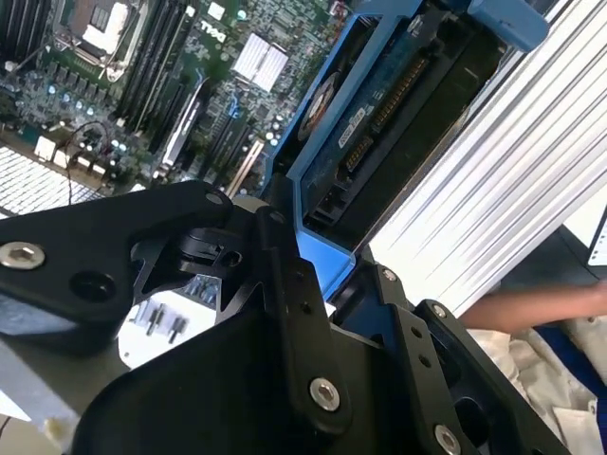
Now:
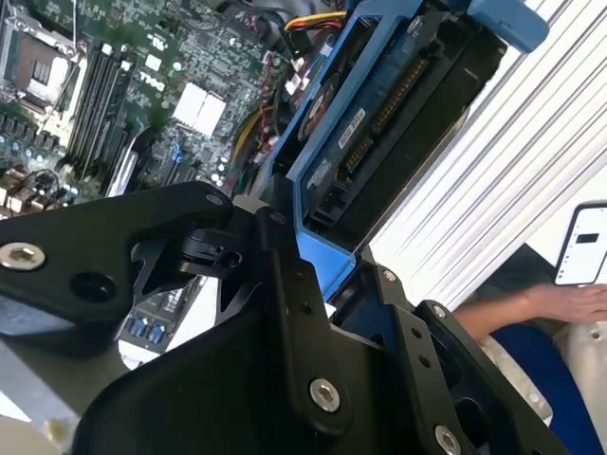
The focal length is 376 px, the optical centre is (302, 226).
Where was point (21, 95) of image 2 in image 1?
[76, 42]
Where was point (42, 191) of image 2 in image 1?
[89, 147]
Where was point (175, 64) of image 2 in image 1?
[240, 13]
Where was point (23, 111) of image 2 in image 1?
[76, 60]
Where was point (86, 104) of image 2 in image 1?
[143, 54]
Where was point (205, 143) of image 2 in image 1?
[261, 100]
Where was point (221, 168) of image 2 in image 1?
[276, 126]
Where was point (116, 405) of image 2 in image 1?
on the gripper
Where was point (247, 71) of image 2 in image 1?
[311, 23]
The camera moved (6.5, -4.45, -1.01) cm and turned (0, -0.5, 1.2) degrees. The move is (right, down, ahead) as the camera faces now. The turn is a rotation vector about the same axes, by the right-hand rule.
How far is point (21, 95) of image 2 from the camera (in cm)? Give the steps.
Same point in image 1: (76, 42)
Lens distortion: small
Corrected for the turn = (76, 42) rotated by (0, 0.5, -1.2) degrees = (77, 48)
Shift in x = 77 − 21 = 56 px
Pixels from centre = 77 − 302 = -225 px
Depth = (focal length × move right − pixels from centre × move ahead) / shift = (376 × 6.5 − (-225) × (-1.01)) / 56 = (2444 − 227.25) / 56 = 2216.75 / 56 = 39.6 cm
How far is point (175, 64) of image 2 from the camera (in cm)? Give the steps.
Same point in image 1: (240, 13)
Lens distortion: small
Corrected for the turn = (240, 13) rotated by (0, 0.5, -1.2) degrees = (239, 15)
Shift in x = 239 − 175 = 64 px
Pixels from centre = 239 − 302 = -63 px
Depth = (focal length × move right − pixels from centre × move ahead) / shift = (376 × 6.5 − (-63) × (-1.01)) / 64 = (2444 − 63.63) / 64 = 2380.37 / 64 = 37.2 cm
